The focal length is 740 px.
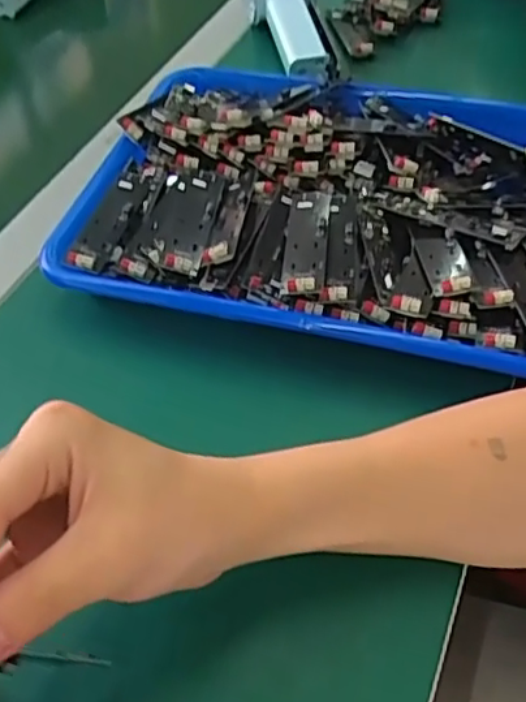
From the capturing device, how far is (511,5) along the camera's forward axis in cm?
65.8

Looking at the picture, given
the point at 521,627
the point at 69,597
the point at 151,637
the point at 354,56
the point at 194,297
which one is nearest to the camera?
the point at 69,597

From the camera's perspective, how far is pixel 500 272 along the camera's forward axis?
419 millimetres

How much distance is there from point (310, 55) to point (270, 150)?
0.491 ft

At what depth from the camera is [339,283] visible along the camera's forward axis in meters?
0.408

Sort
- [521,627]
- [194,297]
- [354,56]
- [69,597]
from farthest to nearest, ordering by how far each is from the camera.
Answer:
[354,56] → [521,627] → [194,297] → [69,597]

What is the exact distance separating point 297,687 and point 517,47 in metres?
0.566

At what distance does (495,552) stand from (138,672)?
0.159 meters

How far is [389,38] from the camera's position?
63.8 cm

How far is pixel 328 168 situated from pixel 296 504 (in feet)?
0.870

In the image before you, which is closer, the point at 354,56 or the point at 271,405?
the point at 271,405

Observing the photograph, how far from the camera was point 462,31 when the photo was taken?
649mm

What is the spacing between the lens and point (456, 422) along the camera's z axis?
1.060 feet

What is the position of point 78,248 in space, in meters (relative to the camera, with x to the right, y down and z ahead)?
(-0.109, -0.061, 0.437)

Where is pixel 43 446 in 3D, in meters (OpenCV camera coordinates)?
(-0.075, 0.032, 0.250)

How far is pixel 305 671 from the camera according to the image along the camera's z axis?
0.302 meters

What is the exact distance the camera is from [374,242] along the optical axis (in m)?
0.441

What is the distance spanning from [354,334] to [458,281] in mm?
63

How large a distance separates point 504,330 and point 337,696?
0.203m

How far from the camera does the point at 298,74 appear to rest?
59.3 cm

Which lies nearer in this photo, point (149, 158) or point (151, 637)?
point (151, 637)

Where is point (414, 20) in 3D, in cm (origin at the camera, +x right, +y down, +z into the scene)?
(13.5, -29.4, 66.3)

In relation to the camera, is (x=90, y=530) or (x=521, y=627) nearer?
(x=90, y=530)
